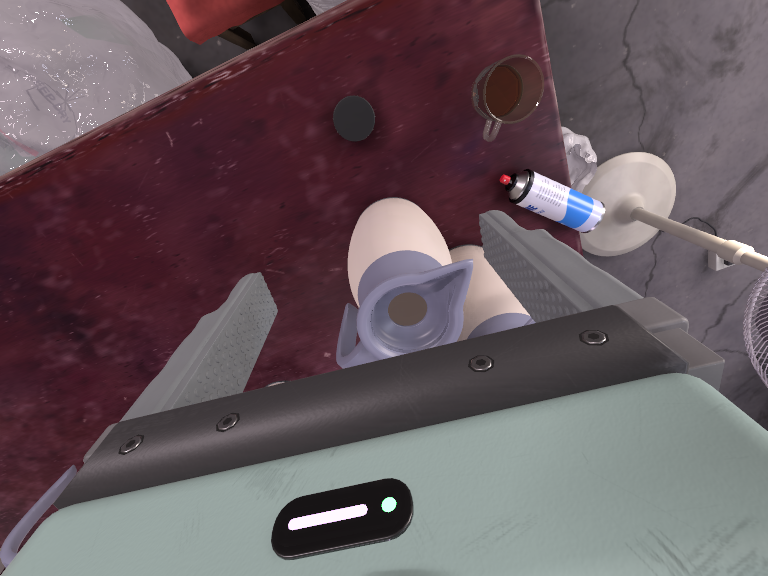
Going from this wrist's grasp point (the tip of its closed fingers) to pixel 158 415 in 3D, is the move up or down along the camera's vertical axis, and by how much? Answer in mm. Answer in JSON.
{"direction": "down", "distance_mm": 40}

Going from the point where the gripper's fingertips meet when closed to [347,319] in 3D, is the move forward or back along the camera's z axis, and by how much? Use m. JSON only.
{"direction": "forward", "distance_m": 0.325}

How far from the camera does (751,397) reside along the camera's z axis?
5.852 ft

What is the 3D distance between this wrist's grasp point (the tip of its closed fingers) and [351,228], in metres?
0.429

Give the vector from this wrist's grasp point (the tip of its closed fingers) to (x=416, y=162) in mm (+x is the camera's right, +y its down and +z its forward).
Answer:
(55, -181, 376)

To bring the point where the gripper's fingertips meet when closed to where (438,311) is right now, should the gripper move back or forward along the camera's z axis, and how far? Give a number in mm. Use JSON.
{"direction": "forward", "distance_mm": 200}

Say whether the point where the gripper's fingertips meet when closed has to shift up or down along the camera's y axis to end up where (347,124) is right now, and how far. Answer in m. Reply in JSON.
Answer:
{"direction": "up", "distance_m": 0.216}

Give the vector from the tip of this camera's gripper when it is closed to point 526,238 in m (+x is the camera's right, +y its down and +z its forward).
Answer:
(0.058, -0.007, -0.050)

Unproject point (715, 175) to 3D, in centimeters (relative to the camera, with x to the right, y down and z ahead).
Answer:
(117.3, -39.8, 129.2)

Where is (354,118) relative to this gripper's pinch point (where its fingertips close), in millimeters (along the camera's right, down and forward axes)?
(-36, -223, 321)

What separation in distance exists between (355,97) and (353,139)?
0.053 metres

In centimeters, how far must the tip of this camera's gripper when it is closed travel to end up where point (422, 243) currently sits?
23.2

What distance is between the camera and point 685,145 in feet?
4.076

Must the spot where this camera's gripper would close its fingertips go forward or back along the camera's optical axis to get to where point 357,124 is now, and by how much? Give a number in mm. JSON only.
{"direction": "forward", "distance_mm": 325}

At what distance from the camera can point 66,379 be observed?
28.15 inches

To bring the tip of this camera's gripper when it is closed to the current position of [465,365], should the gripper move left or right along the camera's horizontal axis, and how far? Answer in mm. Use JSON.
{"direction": "right", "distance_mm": 21}

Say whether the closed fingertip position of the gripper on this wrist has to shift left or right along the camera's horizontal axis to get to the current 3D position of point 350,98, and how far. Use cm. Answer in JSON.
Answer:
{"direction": "left", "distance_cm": 4.0}

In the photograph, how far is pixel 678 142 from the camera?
1.237m

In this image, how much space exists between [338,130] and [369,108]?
2.05 inches

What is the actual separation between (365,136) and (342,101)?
5.4cm
